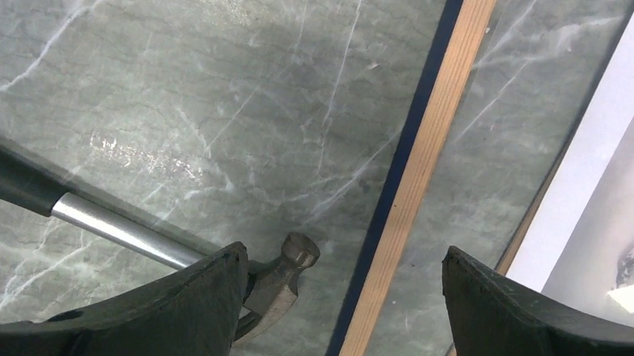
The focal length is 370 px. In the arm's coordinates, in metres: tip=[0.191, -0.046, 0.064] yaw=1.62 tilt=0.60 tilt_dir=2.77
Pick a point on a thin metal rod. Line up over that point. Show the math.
Thin metal rod: pixel (74, 210)
Where the gripper would land: (321, 204)
Error right in the image ≈ -0.112 m
Error up in the image ≈ 0.011 m
Image right, in the arm's axes = (cos(yaw), sin(yaw)) = (cos(1.62), sin(1.62)) = (-0.049, 0.999)
Image up, in the arm's axes = (-sin(yaw), cos(yaw)) = (-0.999, -0.049)
Move = error right × image right + error up × image up = -0.112 × (-0.049, 0.999) + 0.011 × (-0.999, -0.049) = (-0.006, -0.112) m
Target = tip + move = (0.191, -0.046) + (-0.006, -0.112) = (0.185, -0.158) m
Distance to move = √((-0.006)² + (-0.112)²) = 0.112 m
Lined up before moving (within 0.02 m)? 0.112 ≥ 0.02, so no
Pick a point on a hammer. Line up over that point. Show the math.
Hammer: pixel (29, 188)
Where the gripper would land: (321, 204)
Error right in the image ≈ -0.125 m
Error up in the image ≈ 0.021 m
Image right, in the arm's axes = (cos(yaw), sin(yaw)) = (cos(1.62), sin(1.62)) = (-0.049, 0.999)
Image up, in the arm's axes = (-sin(yaw), cos(yaw)) = (-0.999, -0.049)
Move = error right × image right + error up × image up = -0.125 × (-0.049, 0.999) + 0.021 × (-0.999, -0.049) = (-0.015, -0.126) m
Target = tip + move = (0.191, -0.046) + (-0.015, -0.126) = (0.176, -0.172) m
Distance to move = √((-0.015)² + (-0.126)²) = 0.127 m
Lined up before moving (within 0.02 m)? 0.127 ≥ 0.02, so no
